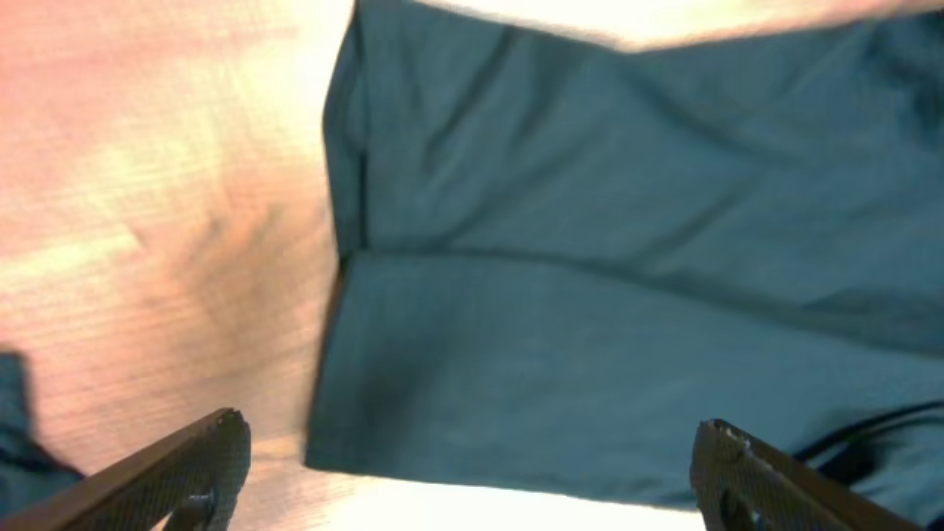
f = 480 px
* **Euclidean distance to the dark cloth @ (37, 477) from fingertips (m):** 0.260
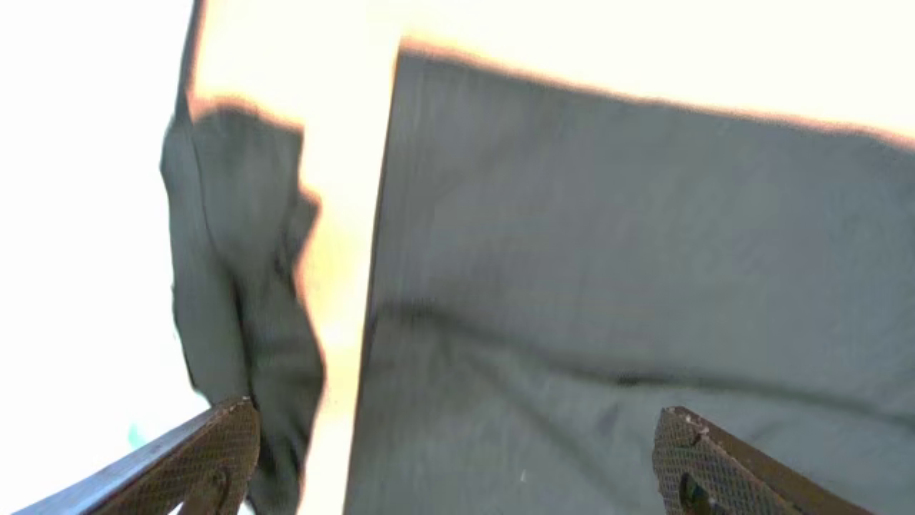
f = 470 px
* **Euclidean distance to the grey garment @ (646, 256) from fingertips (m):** 0.236
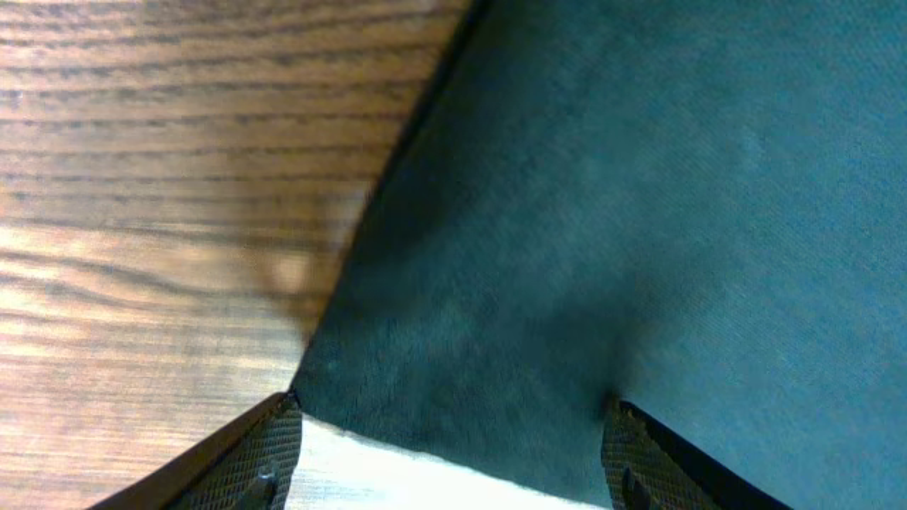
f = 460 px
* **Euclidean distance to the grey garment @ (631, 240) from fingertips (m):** 0.052
